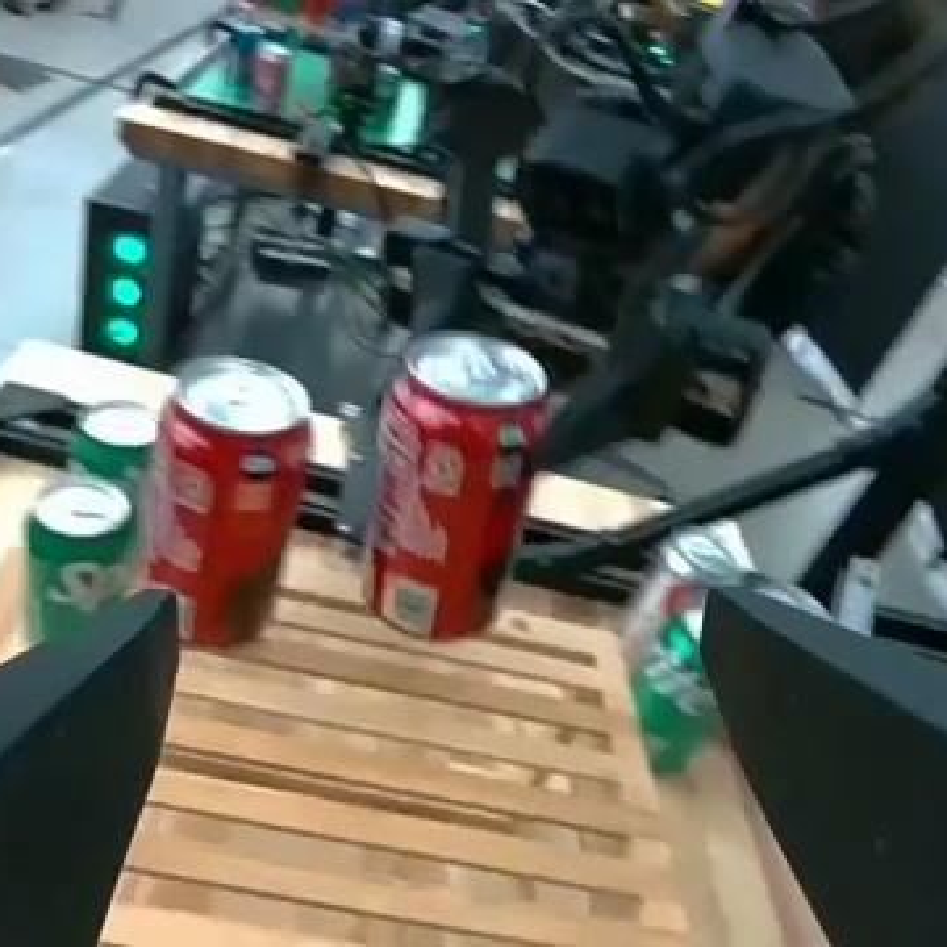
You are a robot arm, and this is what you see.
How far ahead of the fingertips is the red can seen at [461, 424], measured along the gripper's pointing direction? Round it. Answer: 21 cm
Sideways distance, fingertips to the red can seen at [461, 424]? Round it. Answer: Right 2 cm
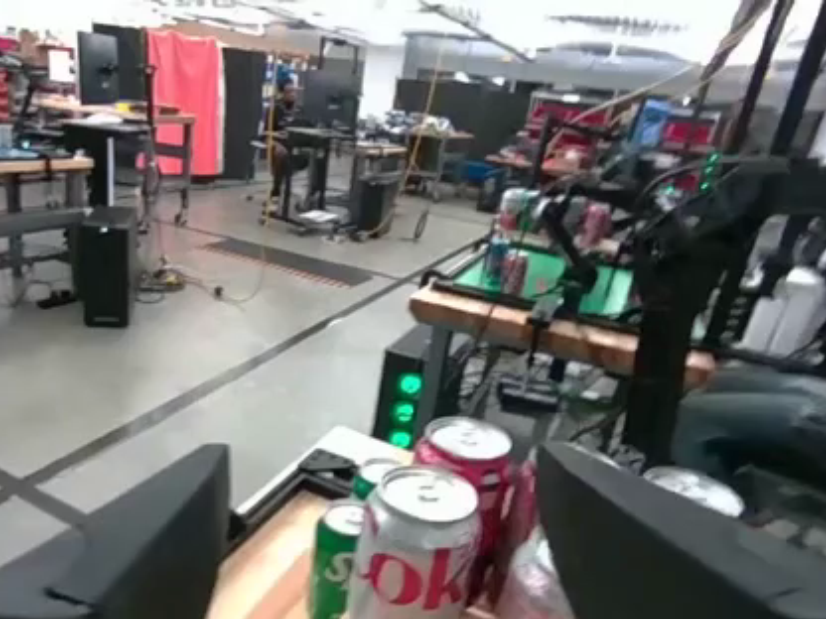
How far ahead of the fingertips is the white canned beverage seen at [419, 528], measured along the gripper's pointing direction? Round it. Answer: 18 cm
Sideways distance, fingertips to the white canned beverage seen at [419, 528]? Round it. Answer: Right 4 cm
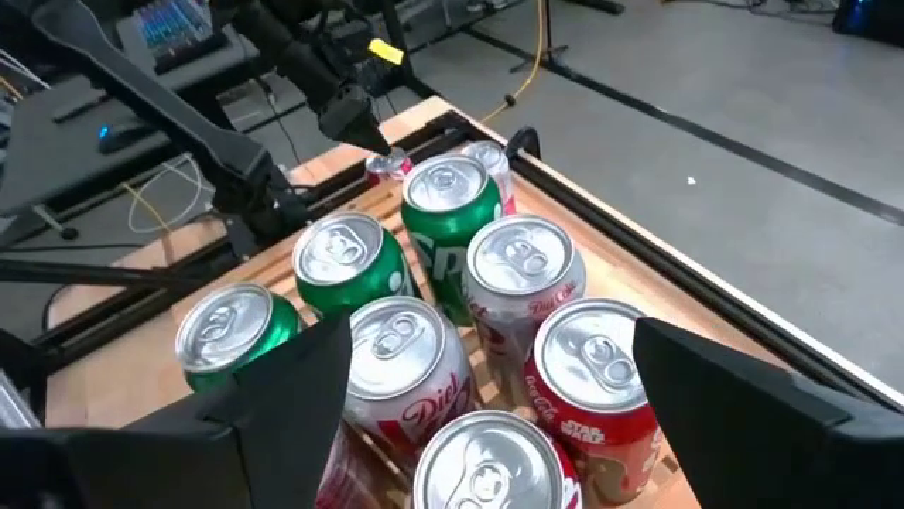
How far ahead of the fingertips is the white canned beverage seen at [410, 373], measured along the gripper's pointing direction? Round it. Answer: 7 cm
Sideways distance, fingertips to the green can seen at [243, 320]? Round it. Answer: Left 12 cm
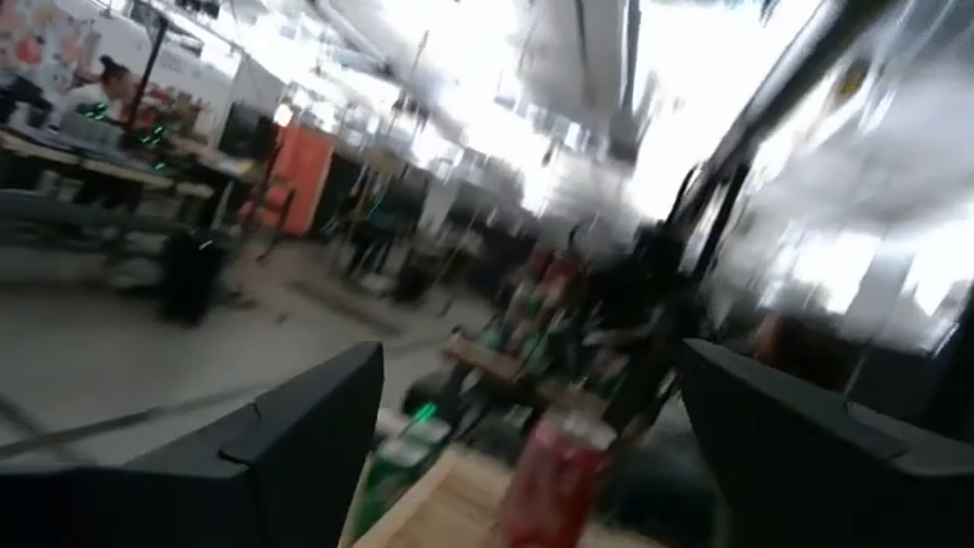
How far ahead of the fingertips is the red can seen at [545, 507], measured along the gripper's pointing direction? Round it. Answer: 20 cm
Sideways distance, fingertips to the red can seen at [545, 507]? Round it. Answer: Right 3 cm
